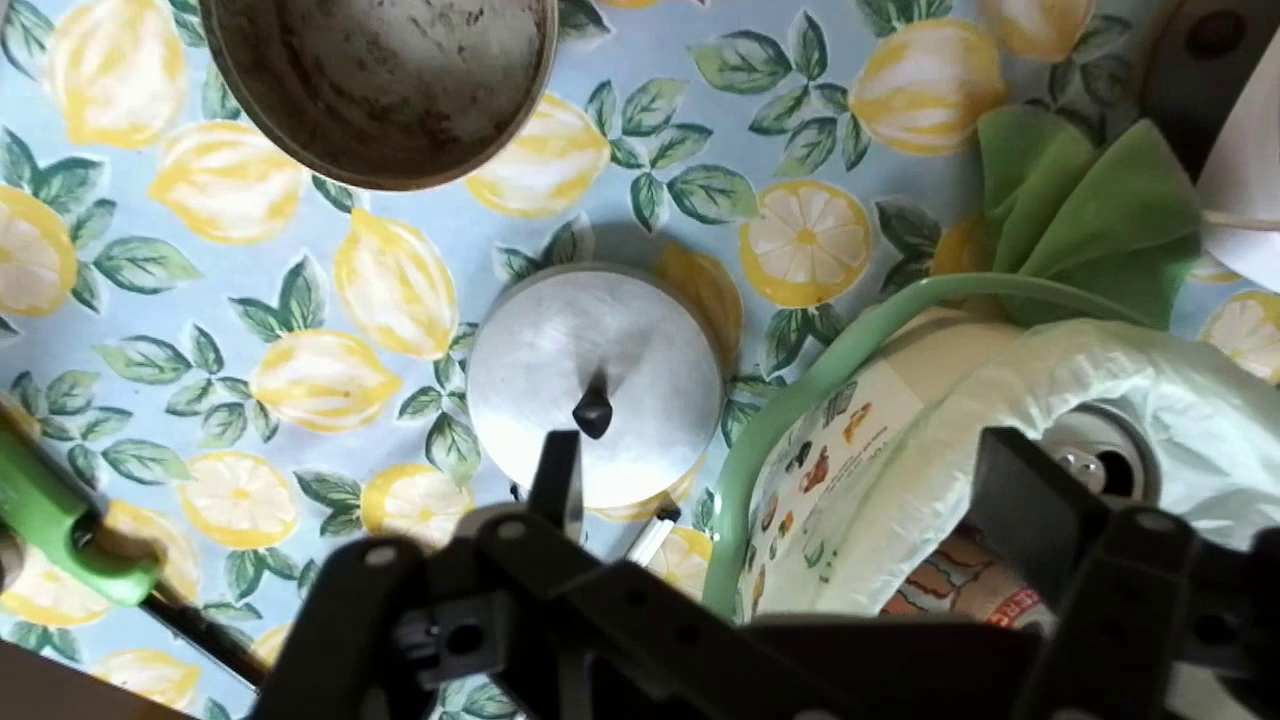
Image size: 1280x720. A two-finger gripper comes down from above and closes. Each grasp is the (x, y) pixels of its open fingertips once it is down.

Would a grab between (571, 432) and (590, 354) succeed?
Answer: Yes

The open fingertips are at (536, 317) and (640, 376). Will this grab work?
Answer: No

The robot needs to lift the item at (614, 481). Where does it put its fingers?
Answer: [[586, 423], [711, 452]]

